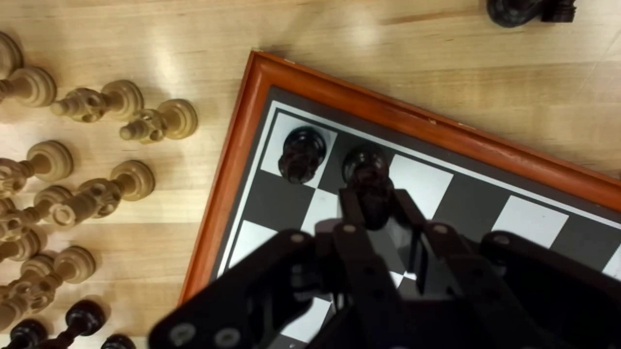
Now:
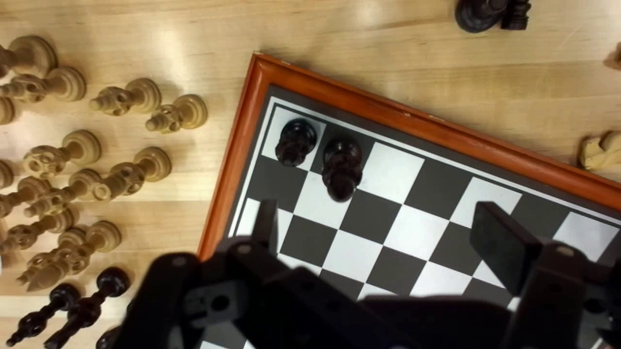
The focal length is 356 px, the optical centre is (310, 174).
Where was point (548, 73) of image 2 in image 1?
[596, 75]
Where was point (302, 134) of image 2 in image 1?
[310, 145]
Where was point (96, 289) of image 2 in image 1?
[65, 326]
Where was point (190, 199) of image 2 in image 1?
[178, 221]
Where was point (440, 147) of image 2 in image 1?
[471, 159]
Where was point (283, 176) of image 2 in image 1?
[284, 194]
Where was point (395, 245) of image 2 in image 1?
hidden
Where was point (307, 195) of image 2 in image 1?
[314, 218]
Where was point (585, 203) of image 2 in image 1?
out of view
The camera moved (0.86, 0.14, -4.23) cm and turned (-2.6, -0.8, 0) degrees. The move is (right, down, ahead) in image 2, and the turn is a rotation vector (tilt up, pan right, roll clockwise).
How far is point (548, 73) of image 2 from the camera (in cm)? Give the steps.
Match in image 1: (596, 75)
Lens distortion: small
Corrected for the turn = (596, 75) rotated by (2.6, 0.8, 0) degrees = (608, 56)
Parallax in x = 608 − 548 = 60 px
Pixels from centre = 608 − 310 = 298 px
Depth = (focal length × move right − pixels from centre × move ahead) ÷ parallax = (356 × 0.86 − 298 × (-4.23)) ÷ 60 = (306.16 − (-1260.54)) ÷ 60 = 1566.7 ÷ 60 = 26.1 cm
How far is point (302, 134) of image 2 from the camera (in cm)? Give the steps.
Match in image 1: (310, 145)
Lens distortion: small
Corrected for the turn = (310, 145) rotated by (2.6, 0.8, 0) degrees = (315, 129)
Parallax in x = 315 − 302 = 13 px
Pixels from centre = 315 − 310 = 5 px
Depth = (focal length × move right − pixels from centre × move ahead) ÷ parallax = (356 × 0.86 − 5 × (-4.23)) ÷ 13 = (306.16 − (-21.15)) ÷ 13 = 327.31 ÷ 13 = 25.2 cm
